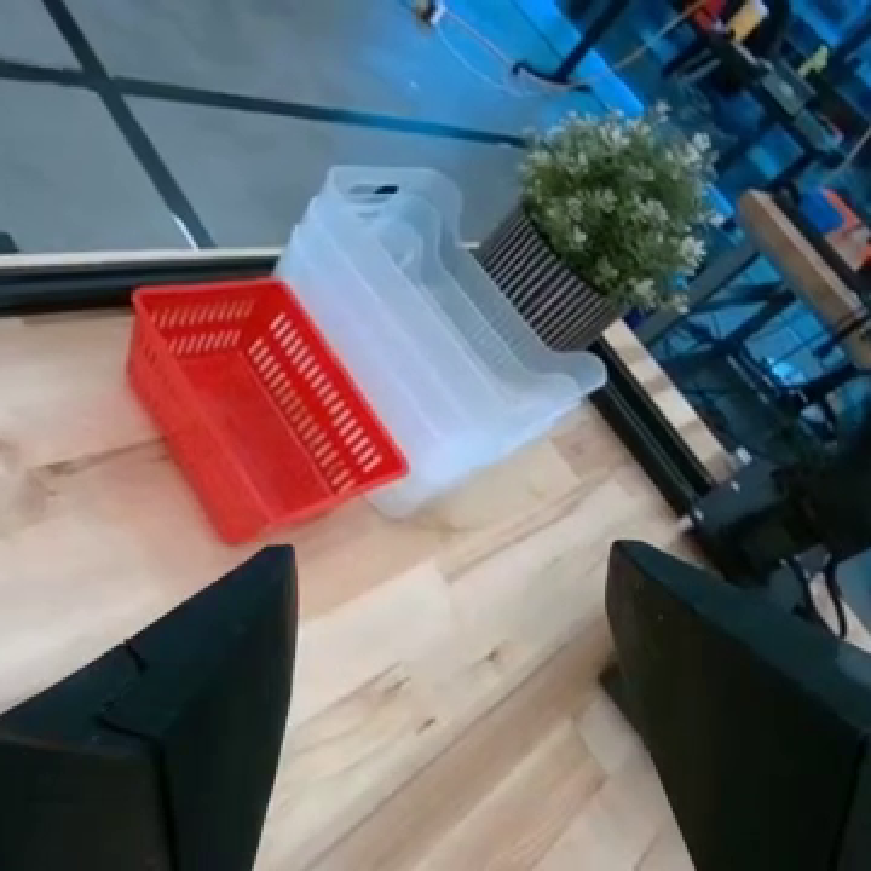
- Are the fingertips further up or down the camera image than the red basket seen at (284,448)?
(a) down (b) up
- a
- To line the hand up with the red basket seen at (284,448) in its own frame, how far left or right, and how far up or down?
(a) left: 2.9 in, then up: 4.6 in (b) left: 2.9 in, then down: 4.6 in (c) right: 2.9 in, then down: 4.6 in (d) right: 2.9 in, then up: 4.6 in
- b
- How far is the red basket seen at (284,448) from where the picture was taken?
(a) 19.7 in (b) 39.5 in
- a
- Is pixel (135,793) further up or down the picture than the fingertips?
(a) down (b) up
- a
